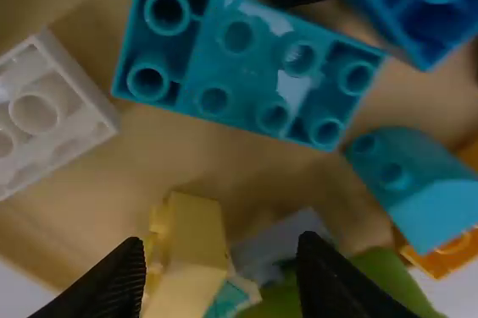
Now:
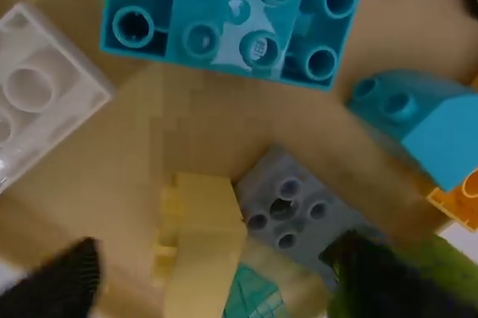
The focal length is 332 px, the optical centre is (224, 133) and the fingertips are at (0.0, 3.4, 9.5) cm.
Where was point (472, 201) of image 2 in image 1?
[443, 257]
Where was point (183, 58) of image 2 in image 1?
[194, 112]
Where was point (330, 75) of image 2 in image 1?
[332, 144]
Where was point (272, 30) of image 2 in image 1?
[285, 99]
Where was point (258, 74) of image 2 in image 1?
[265, 132]
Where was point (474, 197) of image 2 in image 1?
[446, 253]
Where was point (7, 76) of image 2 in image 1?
[15, 101]
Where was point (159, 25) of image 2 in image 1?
[173, 76]
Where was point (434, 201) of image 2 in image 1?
[406, 254]
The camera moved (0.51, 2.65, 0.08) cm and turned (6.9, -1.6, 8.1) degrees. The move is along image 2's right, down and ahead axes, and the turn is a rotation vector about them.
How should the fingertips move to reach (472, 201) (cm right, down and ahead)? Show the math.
Same point in image 1: (443, 257)
Lens distortion: small
With the camera's turn undone = (443, 257) rotated by (-6.9, 1.6, -8.1) degrees = (487, 272)
Parallax in y = 272 - 201 = 71 px
Pixels from centre = 272 - 133 = 139 px
Depth = (focal length * move down - pixels from centre * move ahead) / parallax = (332 * 2.65 - 139 * 0.08) / 71 = (879.8 - 11.12) / 71 = 868.68 / 71 = 12.2 cm
Right of the camera = (x - centre x) * depth / focal length = (472 - 224) * 12.2 / 332 = 9.1 cm
Down from the camera = (y - centre y) * depth / focal length = (201 - 133) * 12.2 / 332 = 2.5 cm
From the fingertips = (right, down, depth) - fingertips = (9.1, 2.5, 12.2) - (0.0, 3.4, 9.5) = (9.1, -0.9, 2.7) cm
If I closed now, would that point be between the fingertips? no
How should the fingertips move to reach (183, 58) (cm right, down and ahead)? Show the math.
Same point in image 1: (194, 112)
Lens distortion: small
With the camera's turn undone = (194, 112) rotated by (-6.9, 1.6, -8.1) degrees = (203, 156)
Parallax in y = 156 - 58 = 98 px
Pixels from centre = 156 - 133 = 23 px
Depth = (focal length * move down - pixels from centre * move ahead) / parallax = (332 * 2.65 - 23 * 0.08) / 98 = (879.8 - 1.84) / 98 = 877.96 / 98 = 9.0 cm
Right of the camera = (x - centre x) * depth / focal length = (183 - 224) * 9.0 / 332 = -1.1 cm
Down from the camera = (y - centre y) * depth / focal length = (58 - 133) * 9.0 / 332 = -2.0 cm
From the fingertips = (right, down, depth) - fingertips = (-1.1, -2.0, 9.0) - (0.0, 3.4, 9.5) = (-1.1, -5.4, -0.5) cm
If I closed now, would that point be between the fingertips? no
